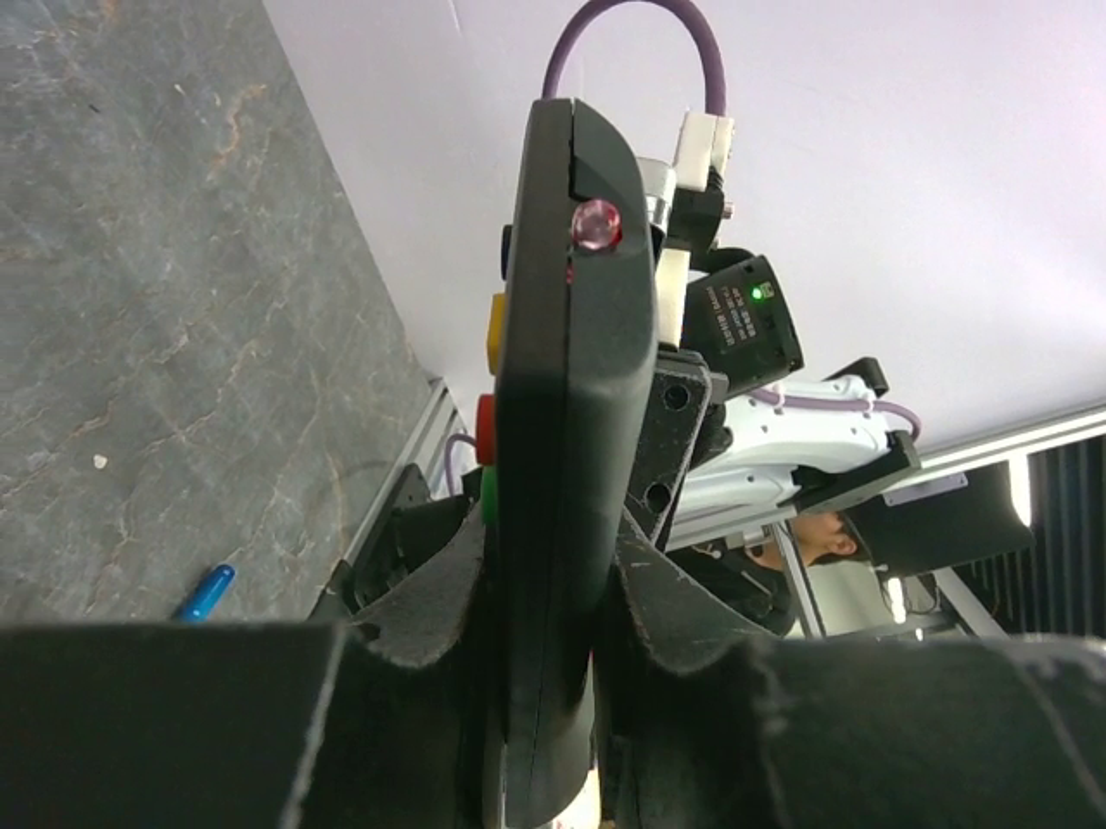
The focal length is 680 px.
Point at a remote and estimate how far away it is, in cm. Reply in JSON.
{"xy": [579, 380], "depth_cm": 6.0}
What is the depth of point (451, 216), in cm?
74.1
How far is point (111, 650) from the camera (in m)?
0.033
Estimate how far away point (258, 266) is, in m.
0.484
